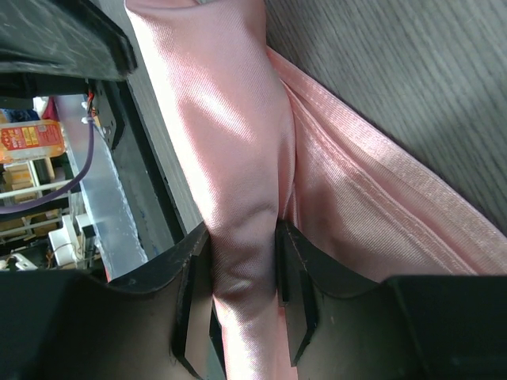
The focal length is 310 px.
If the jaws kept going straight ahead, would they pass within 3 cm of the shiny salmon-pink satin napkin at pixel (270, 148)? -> no
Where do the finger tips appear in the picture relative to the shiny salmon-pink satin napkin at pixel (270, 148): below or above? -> below
